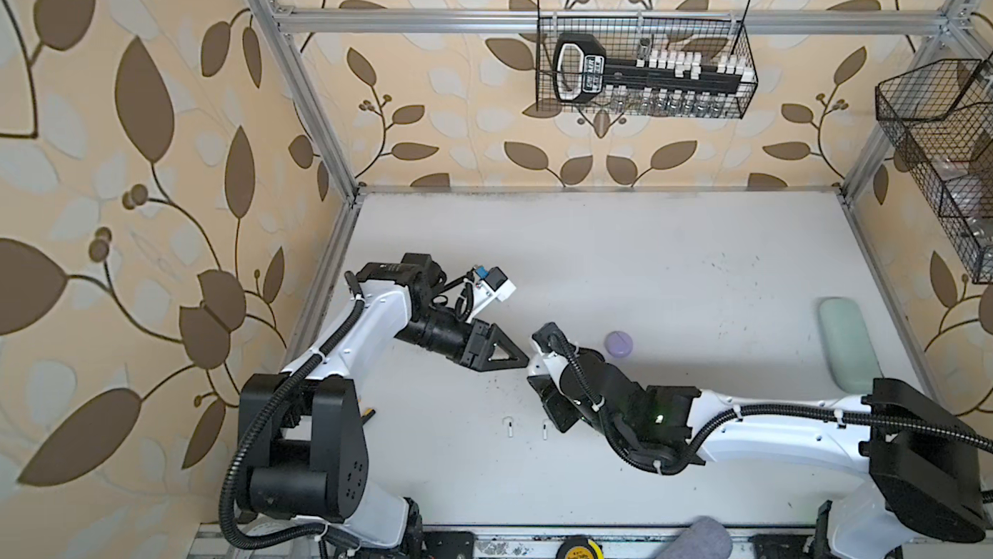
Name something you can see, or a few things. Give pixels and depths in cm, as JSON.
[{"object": "black socket holder rail", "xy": [582, 69], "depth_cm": 84.5}, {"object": "grey fabric glasses case", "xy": [694, 556], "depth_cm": 72.4}]
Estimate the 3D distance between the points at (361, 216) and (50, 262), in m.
0.645
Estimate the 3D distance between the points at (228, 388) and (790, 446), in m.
0.844
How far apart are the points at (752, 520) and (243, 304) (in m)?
0.891
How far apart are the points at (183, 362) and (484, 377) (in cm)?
45.0
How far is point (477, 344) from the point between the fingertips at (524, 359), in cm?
9.7
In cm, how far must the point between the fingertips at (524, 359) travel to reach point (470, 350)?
10.5
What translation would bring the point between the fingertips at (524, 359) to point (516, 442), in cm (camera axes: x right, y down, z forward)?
-2.1, 15.9, 9.6
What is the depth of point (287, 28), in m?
0.935
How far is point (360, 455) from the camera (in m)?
0.482
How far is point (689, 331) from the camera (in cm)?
99.2
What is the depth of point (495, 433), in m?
0.878
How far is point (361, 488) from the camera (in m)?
0.490
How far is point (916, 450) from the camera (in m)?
0.473
